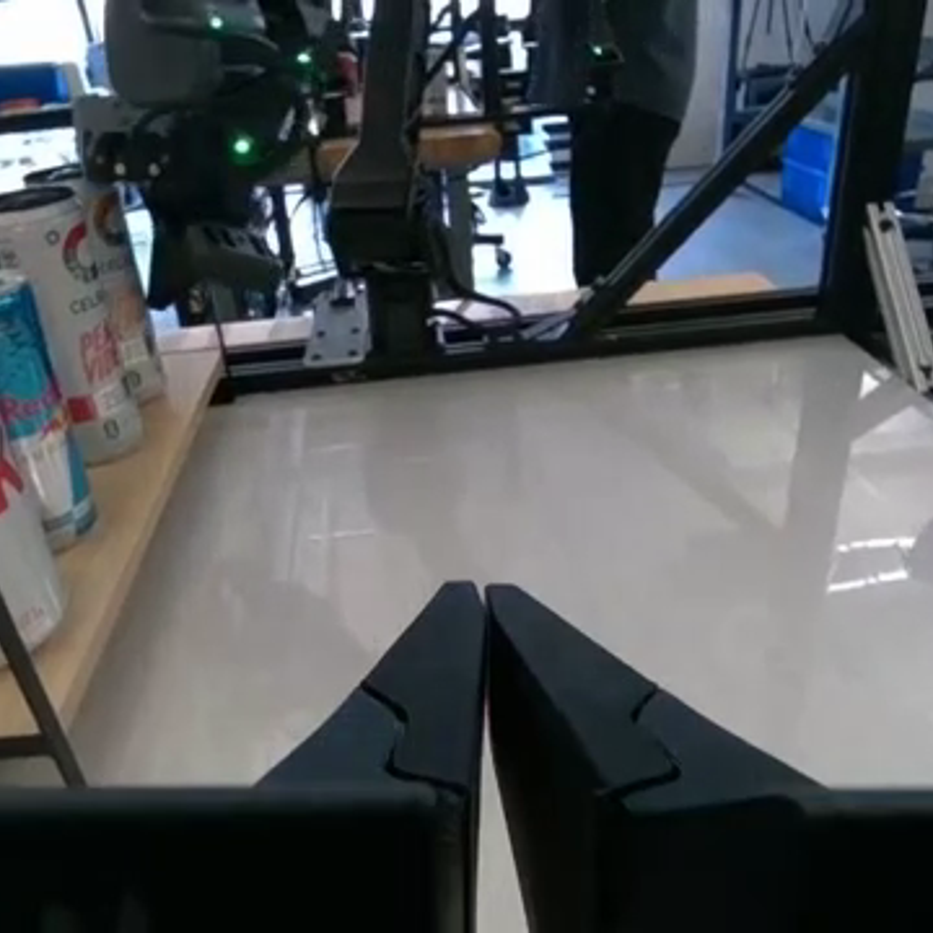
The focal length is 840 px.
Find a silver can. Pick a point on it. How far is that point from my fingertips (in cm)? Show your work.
Where the fingertips would meet: pixel (479, 622), depth ≈ 11.0 cm
Silver can: pixel (27, 221), depth ≈ 43.1 cm
Forward = object depth - fingertip depth = 43.1 - 11.0 = 32.1 cm
Right of the fingertips ≈ -20.3 cm
Down from the fingertips ≈ -15.0 cm
Straight-line distance = √(forward² + right² + down²) = √(32.1² + (-20.3)² + (-15.0)²) = 40.8 cm
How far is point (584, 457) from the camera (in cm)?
55.8
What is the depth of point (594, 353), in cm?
69.3
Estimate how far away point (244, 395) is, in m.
0.698
